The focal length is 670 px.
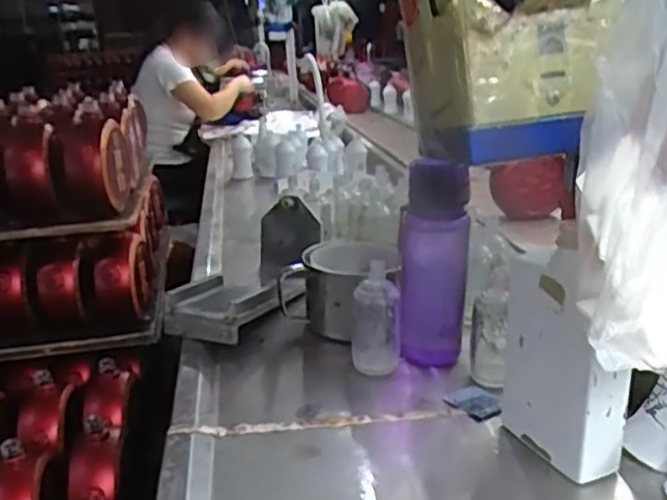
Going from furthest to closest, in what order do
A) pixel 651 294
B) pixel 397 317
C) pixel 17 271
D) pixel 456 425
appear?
pixel 17 271
pixel 397 317
pixel 456 425
pixel 651 294

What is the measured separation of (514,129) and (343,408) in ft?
1.084

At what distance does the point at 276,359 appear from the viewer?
0.759m

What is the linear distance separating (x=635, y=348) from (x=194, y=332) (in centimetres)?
52.6

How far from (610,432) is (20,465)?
60.2 cm

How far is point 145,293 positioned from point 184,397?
40.1 cm

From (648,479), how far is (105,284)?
0.726m

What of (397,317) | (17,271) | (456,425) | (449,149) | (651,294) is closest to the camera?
(651,294)

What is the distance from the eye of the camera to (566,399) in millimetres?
561

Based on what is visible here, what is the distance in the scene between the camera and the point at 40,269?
94.8 centimetres

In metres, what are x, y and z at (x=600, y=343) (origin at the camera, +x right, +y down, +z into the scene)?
(0.160, 0.056, 0.402)

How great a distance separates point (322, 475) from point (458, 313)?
11.09 inches

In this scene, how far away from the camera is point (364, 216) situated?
105.0 centimetres

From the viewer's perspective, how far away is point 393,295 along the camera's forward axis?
72.2cm

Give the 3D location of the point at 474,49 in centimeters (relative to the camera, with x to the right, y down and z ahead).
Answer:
(10.6, -15.1, 50.3)

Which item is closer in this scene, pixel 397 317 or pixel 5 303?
pixel 397 317

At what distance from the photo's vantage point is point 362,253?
2.904 ft

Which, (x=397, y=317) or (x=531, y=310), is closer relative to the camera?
(x=531, y=310)

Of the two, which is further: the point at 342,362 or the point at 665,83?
the point at 342,362

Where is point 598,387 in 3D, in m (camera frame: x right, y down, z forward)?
(0.213, 0.111, 0.539)

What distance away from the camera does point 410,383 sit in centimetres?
72.4

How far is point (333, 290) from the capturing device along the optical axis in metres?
0.811

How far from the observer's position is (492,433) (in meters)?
0.671
